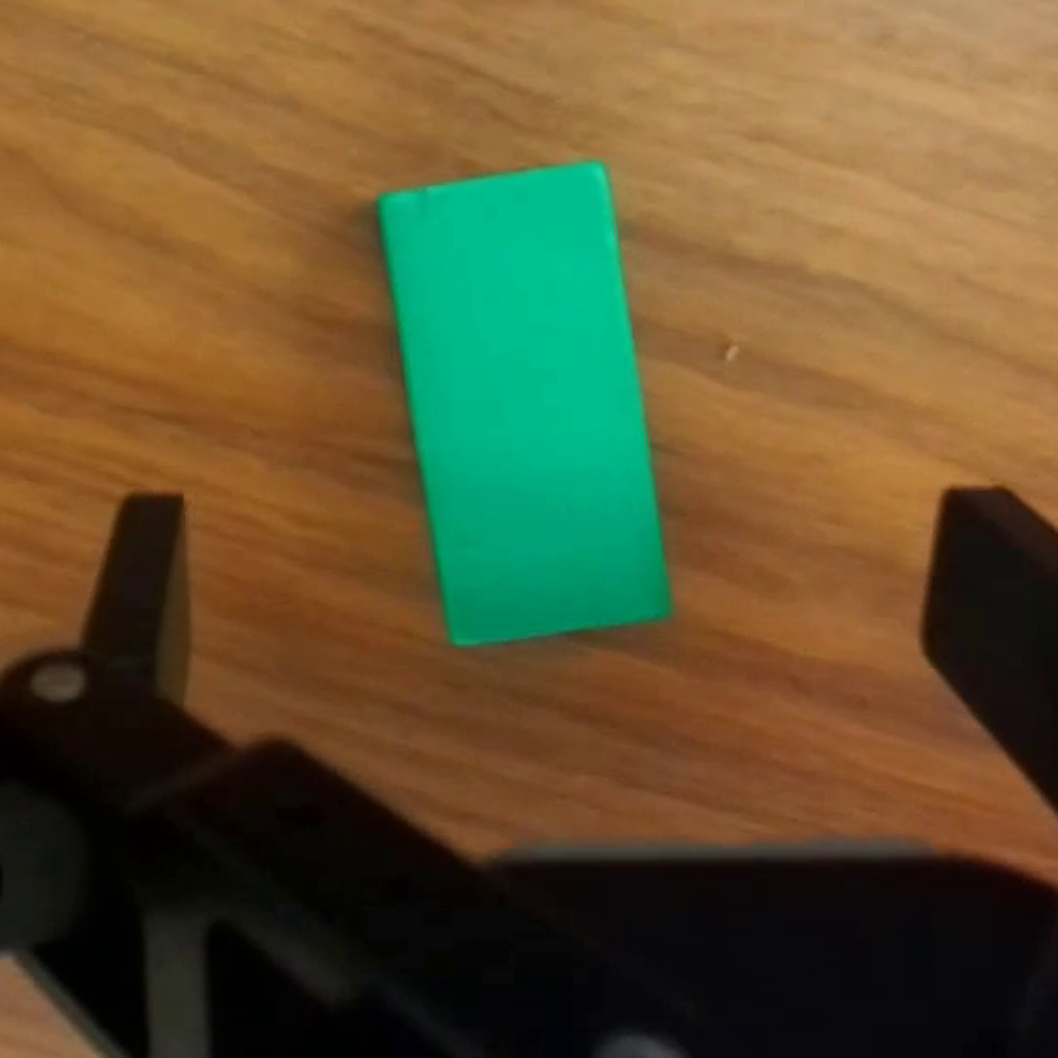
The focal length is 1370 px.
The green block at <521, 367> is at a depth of 16.9 centimeters.
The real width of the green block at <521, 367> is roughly 2.8 centimeters.
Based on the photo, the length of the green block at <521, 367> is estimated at 5.7 centimeters.
